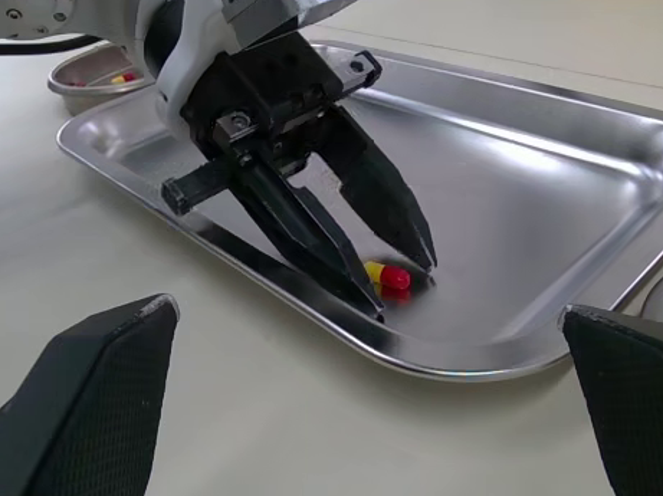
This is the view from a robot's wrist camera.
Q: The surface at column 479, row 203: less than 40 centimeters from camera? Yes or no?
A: yes
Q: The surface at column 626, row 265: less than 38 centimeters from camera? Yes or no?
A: yes
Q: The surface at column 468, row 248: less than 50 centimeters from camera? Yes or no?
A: yes
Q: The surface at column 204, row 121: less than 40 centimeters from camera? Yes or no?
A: yes
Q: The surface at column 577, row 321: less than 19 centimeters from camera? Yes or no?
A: yes
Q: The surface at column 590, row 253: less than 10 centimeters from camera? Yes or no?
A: no
